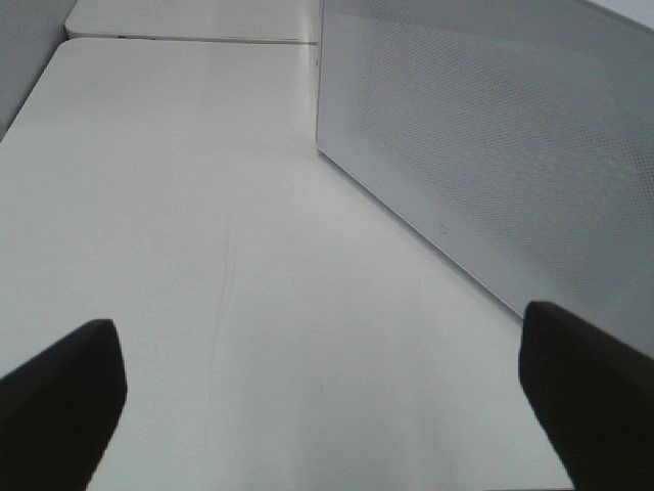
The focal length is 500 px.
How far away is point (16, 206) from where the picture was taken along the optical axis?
0.477 meters

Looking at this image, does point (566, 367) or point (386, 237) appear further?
point (386, 237)

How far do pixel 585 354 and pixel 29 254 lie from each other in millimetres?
460

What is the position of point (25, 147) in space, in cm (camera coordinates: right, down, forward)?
(-31.4, -7.9, 53.3)

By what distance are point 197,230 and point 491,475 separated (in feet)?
1.008

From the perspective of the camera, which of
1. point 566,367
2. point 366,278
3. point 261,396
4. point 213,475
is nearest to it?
point 566,367

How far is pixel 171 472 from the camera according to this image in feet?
1.083

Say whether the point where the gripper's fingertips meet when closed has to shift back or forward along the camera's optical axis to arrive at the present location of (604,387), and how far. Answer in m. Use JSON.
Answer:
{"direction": "back", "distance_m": 0.030}

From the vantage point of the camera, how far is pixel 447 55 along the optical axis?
0.342m

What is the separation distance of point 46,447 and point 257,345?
1.010 feet

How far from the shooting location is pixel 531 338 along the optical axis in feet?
0.381

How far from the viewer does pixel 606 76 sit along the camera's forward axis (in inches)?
10.33

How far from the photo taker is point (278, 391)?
369mm

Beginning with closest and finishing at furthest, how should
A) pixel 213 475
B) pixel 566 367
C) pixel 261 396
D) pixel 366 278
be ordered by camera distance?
pixel 566 367 < pixel 213 475 < pixel 261 396 < pixel 366 278

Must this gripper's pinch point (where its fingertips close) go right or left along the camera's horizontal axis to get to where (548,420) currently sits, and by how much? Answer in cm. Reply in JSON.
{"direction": "right", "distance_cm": 4.9}

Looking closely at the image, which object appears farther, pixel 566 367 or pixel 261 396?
pixel 261 396

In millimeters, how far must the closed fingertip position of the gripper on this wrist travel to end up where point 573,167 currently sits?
241

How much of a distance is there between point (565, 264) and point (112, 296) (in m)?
0.344

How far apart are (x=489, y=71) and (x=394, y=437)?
0.251 metres

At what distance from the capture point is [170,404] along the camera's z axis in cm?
36.0

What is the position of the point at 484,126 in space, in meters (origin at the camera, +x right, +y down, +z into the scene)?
(0.108, -0.065, 0.342)

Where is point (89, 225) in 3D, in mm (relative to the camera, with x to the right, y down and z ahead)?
(-216, 2, 465)

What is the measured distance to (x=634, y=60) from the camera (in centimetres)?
24.8

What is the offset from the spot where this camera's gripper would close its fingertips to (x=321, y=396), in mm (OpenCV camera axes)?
(-3, 94, 247)

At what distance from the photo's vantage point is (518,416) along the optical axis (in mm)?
365

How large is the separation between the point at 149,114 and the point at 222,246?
219 millimetres
